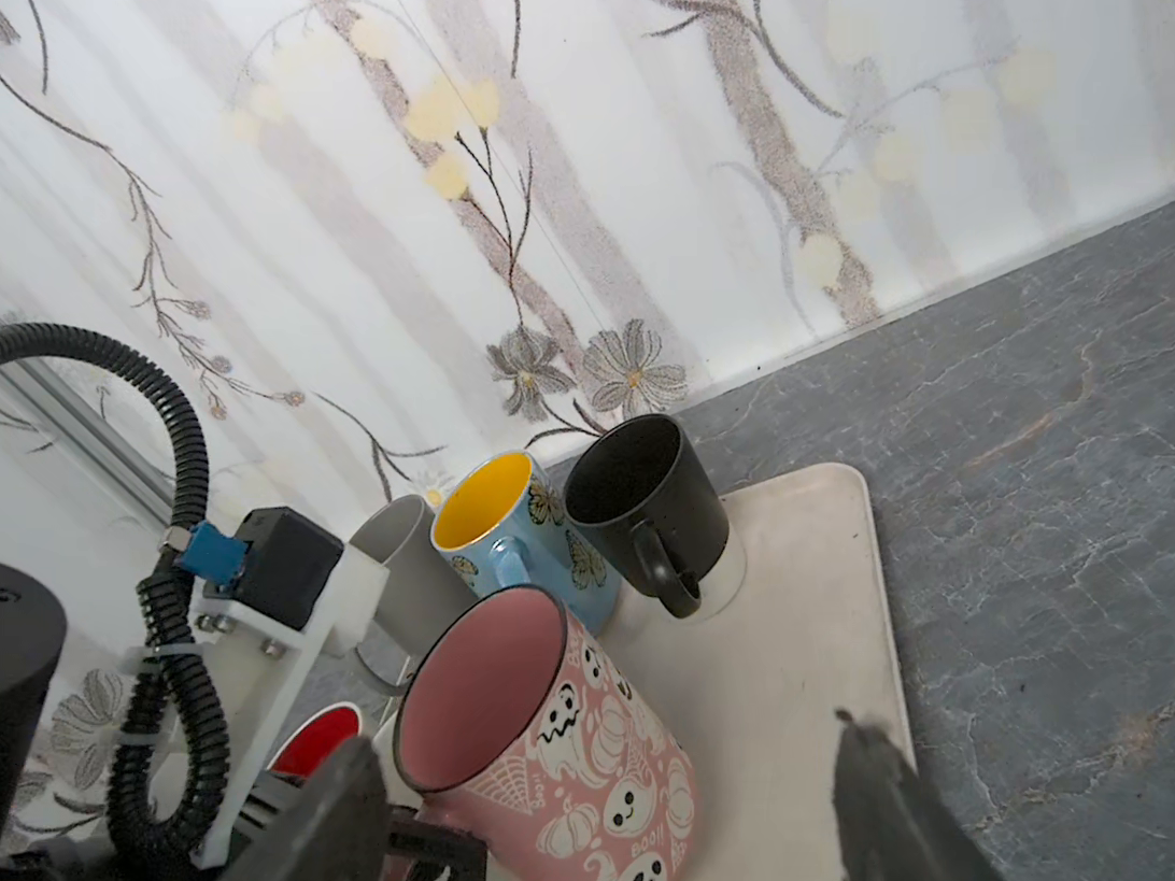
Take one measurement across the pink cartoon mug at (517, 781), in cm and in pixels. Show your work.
Physical size ≈ 12.0 cm
Endpoints: (421, 793), (689, 760)
Apparent size = √((689 - 421)² + (793 - 760)²) = 270 px
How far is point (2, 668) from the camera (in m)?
0.154
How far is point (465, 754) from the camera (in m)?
0.316
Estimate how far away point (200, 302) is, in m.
0.757
